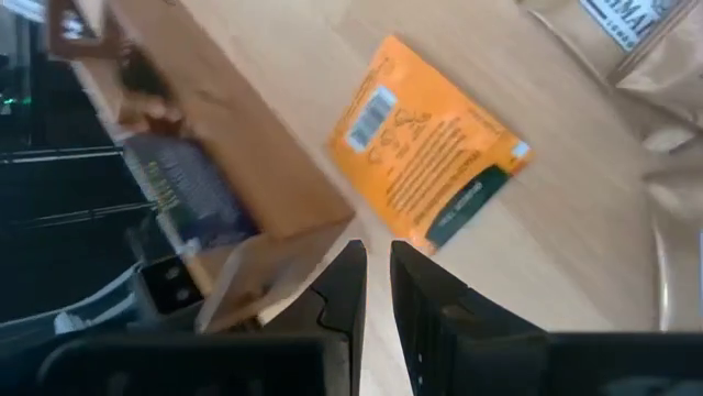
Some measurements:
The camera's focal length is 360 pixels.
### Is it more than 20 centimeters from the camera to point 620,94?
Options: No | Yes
No

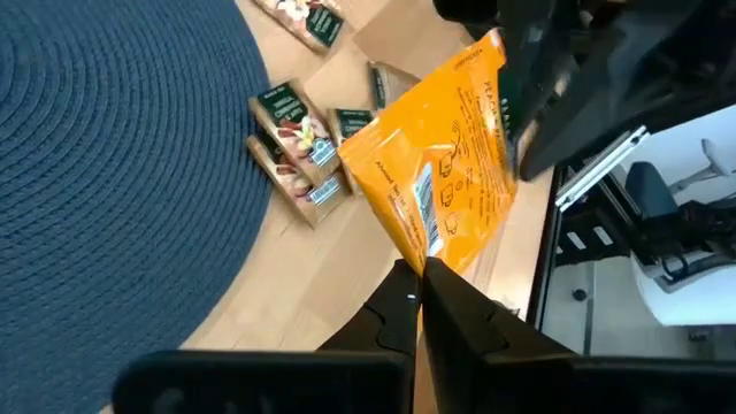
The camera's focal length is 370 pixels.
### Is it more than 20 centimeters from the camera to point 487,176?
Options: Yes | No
No

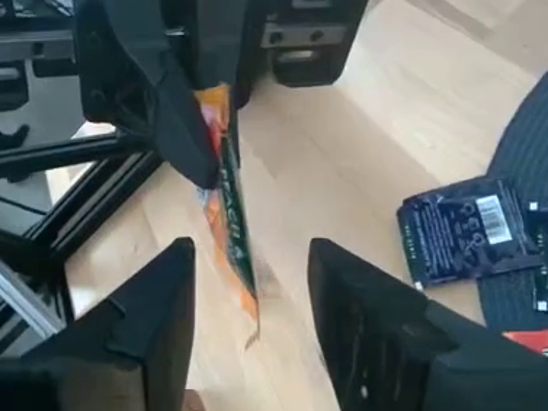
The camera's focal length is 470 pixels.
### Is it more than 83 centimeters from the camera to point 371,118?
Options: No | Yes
No

